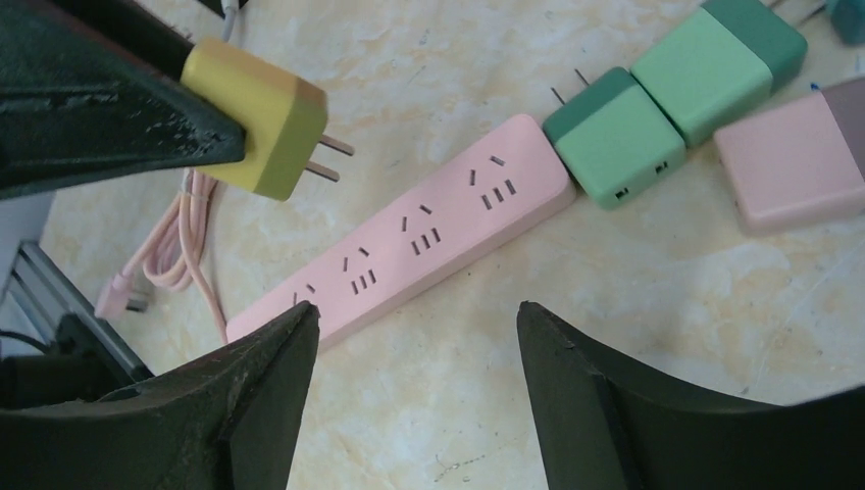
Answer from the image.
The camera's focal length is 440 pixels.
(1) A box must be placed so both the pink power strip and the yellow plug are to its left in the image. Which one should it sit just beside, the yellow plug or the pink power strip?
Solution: The pink power strip.
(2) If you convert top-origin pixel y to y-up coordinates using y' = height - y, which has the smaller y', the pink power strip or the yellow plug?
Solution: The pink power strip.
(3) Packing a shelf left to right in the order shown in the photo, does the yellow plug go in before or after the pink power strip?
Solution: Before.
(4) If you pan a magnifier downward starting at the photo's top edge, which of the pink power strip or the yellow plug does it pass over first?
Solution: The yellow plug.
